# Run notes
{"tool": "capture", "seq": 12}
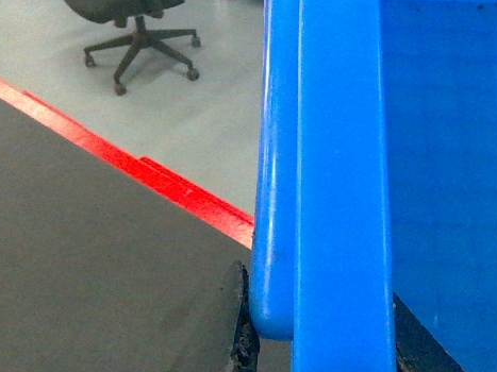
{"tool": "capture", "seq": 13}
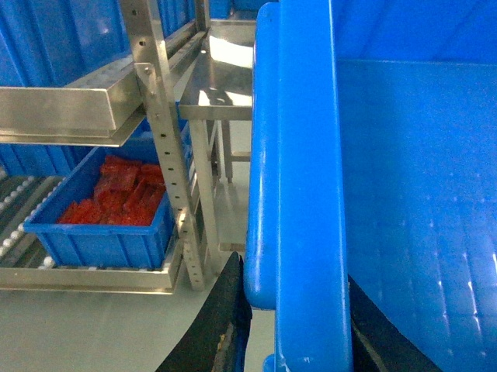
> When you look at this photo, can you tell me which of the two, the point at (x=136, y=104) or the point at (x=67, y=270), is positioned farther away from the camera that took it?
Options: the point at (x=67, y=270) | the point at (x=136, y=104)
the point at (x=67, y=270)
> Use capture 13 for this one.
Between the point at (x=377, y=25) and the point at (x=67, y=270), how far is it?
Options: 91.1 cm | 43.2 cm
91.1 cm
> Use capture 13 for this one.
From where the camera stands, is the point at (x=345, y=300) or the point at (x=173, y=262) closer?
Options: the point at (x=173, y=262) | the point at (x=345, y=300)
the point at (x=345, y=300)
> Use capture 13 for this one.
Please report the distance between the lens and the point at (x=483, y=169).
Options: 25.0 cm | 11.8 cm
25.0 cm
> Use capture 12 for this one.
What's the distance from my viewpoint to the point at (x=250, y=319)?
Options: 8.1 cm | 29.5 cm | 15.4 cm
8.1 cm
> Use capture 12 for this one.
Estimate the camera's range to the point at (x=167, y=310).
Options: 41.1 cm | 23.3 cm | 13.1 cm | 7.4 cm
41.1 cm
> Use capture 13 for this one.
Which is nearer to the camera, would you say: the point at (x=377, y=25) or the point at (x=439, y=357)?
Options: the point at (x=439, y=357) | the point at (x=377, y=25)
the point at (x=439, y=357)
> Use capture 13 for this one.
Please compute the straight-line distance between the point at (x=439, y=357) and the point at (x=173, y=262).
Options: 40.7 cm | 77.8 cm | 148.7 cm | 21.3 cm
77.8 cm
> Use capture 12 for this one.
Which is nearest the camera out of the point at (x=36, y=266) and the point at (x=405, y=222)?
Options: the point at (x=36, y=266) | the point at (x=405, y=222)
the point at (x=405, y=222)
